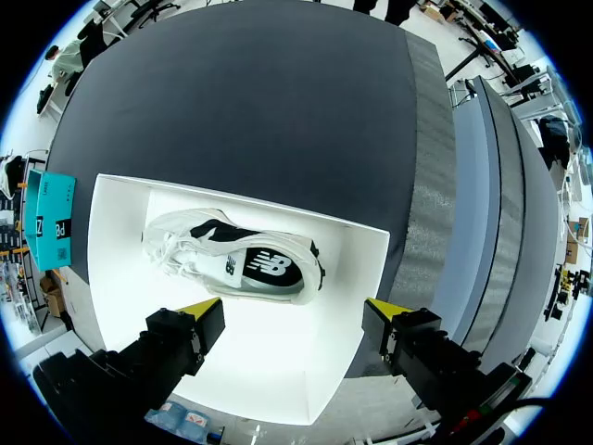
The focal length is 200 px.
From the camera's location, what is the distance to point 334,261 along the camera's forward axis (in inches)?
12.19

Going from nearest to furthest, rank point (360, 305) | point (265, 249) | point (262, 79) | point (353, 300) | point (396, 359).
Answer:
point (396, 359) → point (360, 305) → point (353, 300) → point (265, 249) → point (262, 79)

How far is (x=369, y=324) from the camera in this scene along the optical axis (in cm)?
9.7

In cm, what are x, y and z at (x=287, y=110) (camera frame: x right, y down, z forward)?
(-1.2, -20.4, 29.9)

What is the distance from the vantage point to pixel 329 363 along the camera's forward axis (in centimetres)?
22.1

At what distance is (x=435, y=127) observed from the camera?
0.306 m

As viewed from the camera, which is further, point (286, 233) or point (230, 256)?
point (286, 233)

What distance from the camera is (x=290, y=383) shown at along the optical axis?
0.918ft

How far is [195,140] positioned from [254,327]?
355 millimetres

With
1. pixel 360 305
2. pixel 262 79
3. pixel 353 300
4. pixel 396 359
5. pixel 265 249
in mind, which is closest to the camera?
pixel 396 359

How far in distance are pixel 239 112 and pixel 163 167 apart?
177 millimetres

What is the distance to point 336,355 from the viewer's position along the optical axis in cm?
21.0

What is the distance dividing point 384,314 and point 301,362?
321 mm

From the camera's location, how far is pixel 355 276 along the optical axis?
22.4 centimetres

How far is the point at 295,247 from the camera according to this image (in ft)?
0.720

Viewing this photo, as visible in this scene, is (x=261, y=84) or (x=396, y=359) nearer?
(x=396, y=359)

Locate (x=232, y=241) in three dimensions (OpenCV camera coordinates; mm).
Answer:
(-74, 17, 222)

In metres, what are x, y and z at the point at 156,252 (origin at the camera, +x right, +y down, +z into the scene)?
(-0.209, 0.038, 0.241)

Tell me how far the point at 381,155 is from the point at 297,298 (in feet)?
0.891

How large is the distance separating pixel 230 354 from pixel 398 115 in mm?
579

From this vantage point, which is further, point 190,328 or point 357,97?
point 357,97

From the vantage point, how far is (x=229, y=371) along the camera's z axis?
0.912 feet

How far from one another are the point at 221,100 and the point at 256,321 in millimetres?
411
